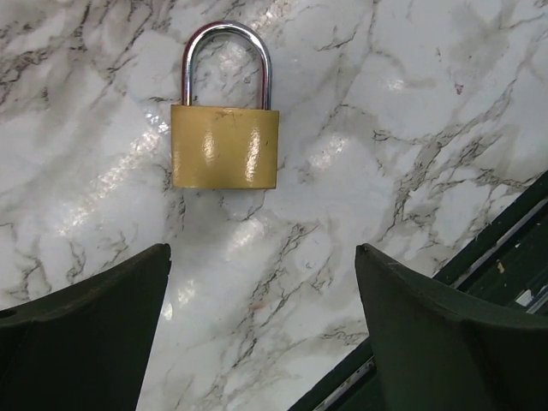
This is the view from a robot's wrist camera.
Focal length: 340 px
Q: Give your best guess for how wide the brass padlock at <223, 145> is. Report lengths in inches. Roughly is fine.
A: about 2 inches
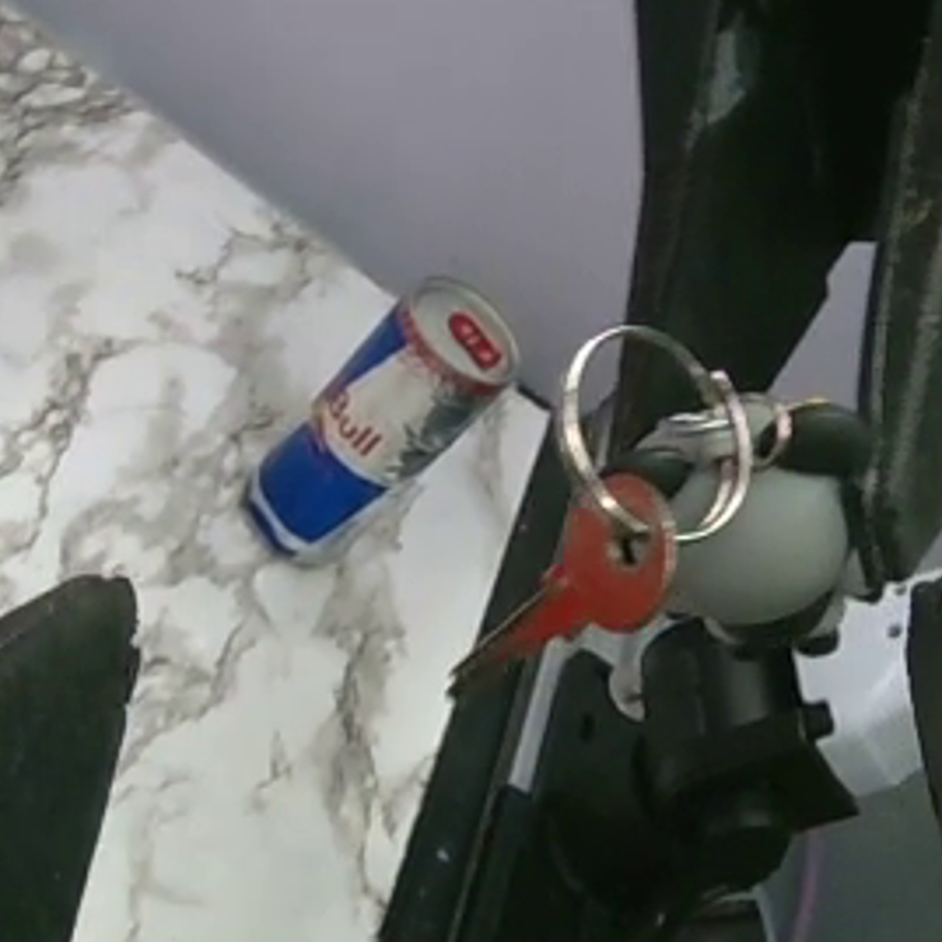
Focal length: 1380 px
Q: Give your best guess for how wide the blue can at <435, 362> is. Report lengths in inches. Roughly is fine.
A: about 2 inches
